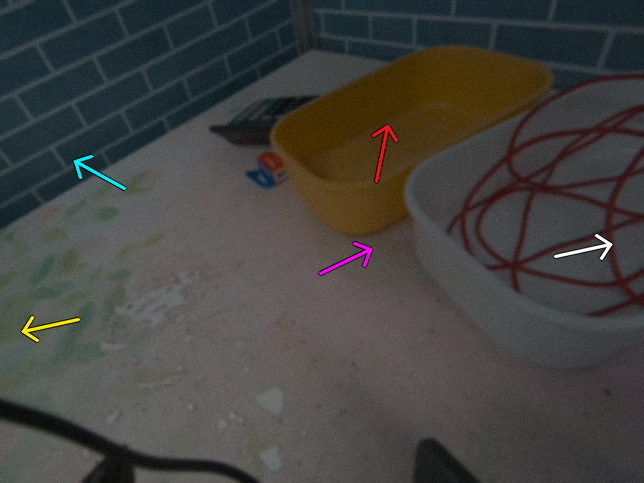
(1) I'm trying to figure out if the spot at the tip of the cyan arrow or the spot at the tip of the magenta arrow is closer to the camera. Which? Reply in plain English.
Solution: Should be the spot at the tip of the magenta arrow.
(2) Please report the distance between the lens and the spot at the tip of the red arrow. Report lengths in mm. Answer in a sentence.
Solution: I'd say 452mm.
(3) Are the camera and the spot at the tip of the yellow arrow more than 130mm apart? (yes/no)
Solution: Yes
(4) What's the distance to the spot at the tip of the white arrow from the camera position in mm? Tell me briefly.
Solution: Maybe 238mm.
